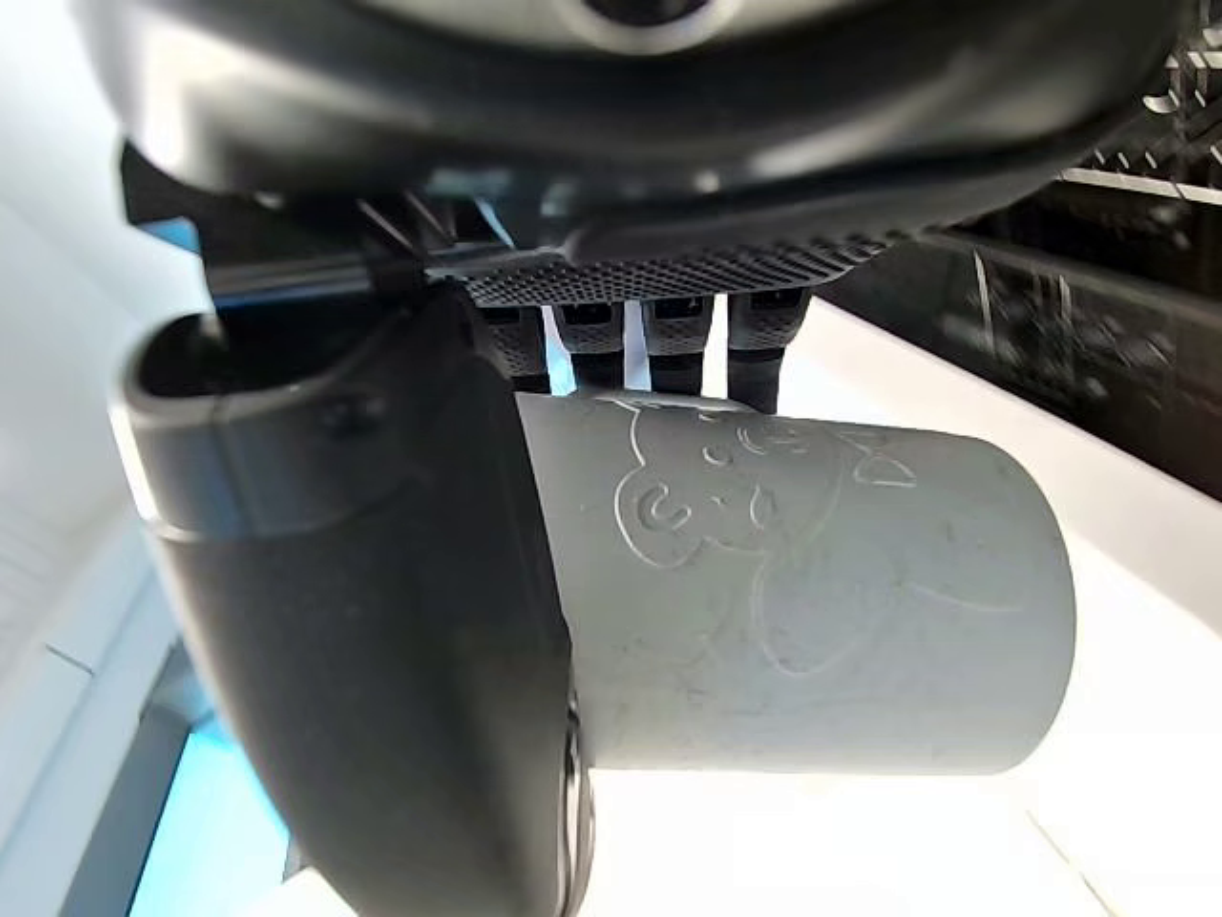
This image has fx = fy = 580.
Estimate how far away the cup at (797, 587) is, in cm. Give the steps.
True span ~ 5.9 cm
Edge pixels: (795, 773), (800, 421)
Span in pixels = sqrt((800 - 795)**2 + (773 - 421)**2) = 352 px
Depth = focal length * true span / span in pixels = 580 * 5.9 / 352 = 9.7 cm
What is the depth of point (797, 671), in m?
0.087
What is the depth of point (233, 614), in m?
0.047
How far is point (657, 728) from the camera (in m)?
0.086
